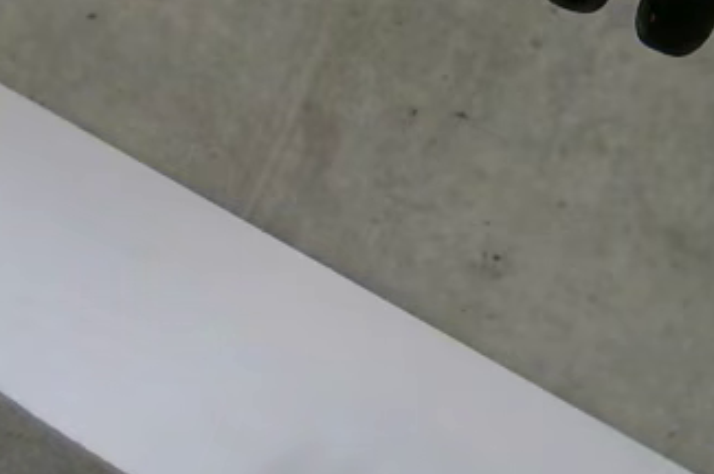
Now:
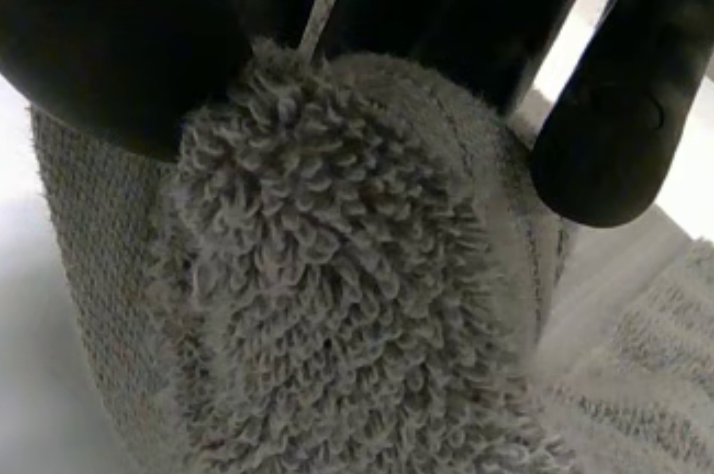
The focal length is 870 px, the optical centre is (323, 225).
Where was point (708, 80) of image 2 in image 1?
[370, 293]
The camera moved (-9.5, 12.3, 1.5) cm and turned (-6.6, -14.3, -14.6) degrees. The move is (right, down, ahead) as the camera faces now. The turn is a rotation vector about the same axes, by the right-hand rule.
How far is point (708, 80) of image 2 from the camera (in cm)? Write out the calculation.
In image 1: (370, 293)
Lens distortion: small
Corrected for the turn = (370, 293) rotated by (6.6, 14.3, 14.6) degrees = (586, 232)
Shift in y = 232 - 80 = 152 px
Pixels from centre = 232 - 225 = 7 px
Depth = (focal length * move down - pixels from centre * move ahead) / shift = (870 * 12.3 - 7 * 1.5) / 152 = (10701 - 10.5) / 152 = 10690.5 / 152 = 70.3 cm
